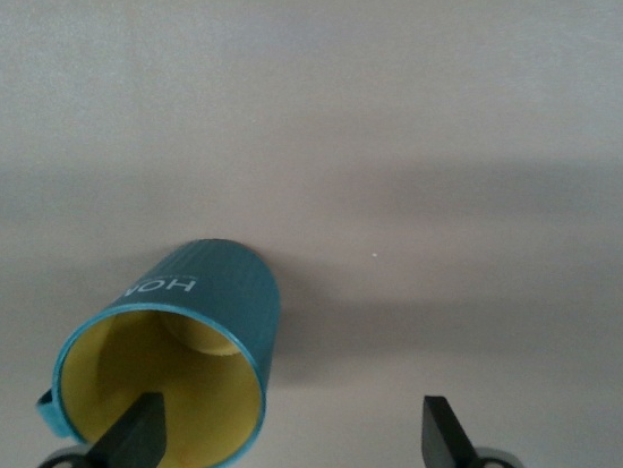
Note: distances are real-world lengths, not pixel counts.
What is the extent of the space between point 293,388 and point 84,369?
0.130 meters

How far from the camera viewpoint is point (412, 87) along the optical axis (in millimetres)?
227

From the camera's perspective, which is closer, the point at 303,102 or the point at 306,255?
the point at 303,102

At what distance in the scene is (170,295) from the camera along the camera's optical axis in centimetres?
18.0

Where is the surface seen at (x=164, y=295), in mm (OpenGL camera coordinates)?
(-60, -25, -180)

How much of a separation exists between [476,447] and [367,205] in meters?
0.185

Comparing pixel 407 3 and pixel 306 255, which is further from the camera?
pixel 306 255

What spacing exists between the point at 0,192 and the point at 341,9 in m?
0.211

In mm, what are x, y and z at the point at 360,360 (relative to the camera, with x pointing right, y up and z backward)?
(31, -80, -273)

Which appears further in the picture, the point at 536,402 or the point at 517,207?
the point at 536,402

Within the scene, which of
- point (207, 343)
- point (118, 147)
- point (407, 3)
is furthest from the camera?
point (207, 343)

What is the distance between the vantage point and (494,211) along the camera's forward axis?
24.4 cm

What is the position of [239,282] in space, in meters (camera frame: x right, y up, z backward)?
(-0.034, -0.023, -0.212)

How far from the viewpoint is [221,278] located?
20.5 centimetres

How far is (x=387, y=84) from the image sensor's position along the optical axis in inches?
8.94

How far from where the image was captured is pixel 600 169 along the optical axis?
0.771 feet

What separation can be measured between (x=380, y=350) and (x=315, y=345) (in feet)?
0.133

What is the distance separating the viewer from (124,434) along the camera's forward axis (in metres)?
0.122

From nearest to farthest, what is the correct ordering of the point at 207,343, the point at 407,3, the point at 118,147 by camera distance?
the point at 407,3
the point at 118,147
the point at 207,343

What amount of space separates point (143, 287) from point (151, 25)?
13.2 cm

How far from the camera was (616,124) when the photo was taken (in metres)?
0.228

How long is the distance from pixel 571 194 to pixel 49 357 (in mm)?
331

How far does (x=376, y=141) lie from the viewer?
0.235 metres
